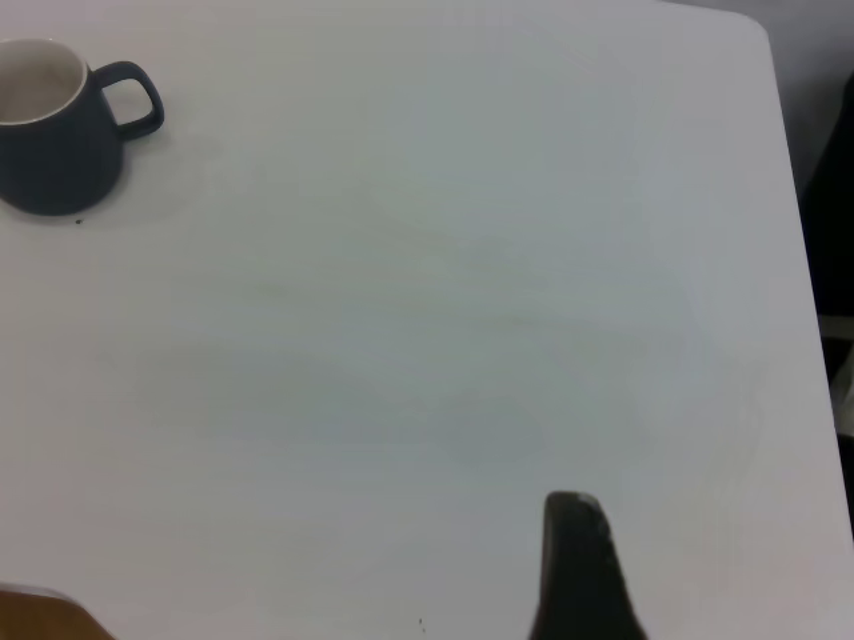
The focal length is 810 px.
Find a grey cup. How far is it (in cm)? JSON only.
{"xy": [54, 126], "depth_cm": 48.7}
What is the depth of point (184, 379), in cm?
50.5
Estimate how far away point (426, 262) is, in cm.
56.3
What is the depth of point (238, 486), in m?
0.47
